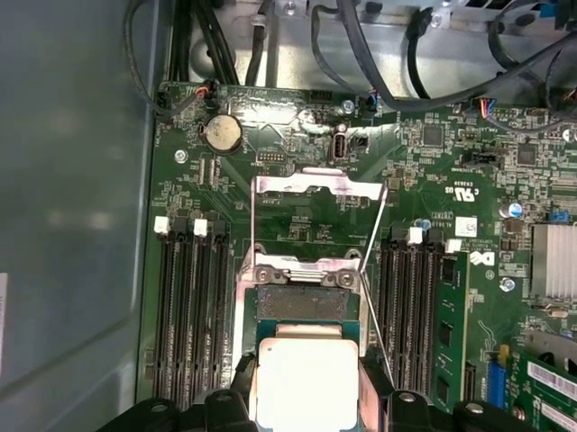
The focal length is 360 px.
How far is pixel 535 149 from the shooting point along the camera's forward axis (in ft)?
0.700

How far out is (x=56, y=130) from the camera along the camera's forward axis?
115mm

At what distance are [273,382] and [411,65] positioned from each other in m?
0.198

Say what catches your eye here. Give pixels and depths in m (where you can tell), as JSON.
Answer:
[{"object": "green motherboard", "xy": [433, 199], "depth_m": 0.210}, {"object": "cpu", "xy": [302, 382], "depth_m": 0.150}, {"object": "metal load plate", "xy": [315, 184]}, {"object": "thin wire lever", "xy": [375, 228]}, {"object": "socket", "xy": [302, 305]}]

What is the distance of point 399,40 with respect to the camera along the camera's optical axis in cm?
22.6

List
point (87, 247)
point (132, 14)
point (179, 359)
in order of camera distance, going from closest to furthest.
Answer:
point (87, 247), point (132, 14), point (179, 359)

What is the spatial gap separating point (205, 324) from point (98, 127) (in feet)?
0.380

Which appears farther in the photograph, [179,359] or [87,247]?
[179,359]

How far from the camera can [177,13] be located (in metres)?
0.221

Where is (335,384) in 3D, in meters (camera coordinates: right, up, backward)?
(0.020, -0.069, -0.150)

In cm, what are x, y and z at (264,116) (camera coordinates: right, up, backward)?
(-1.3, 6.1, -20.8)

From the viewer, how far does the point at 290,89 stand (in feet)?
0.687

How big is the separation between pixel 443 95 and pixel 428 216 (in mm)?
80

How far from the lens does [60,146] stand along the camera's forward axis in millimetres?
119

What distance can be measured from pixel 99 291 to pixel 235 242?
74 mm

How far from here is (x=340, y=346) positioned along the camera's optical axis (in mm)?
151

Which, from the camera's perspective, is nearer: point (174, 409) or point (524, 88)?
point (174, 409)

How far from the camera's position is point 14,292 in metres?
0.103
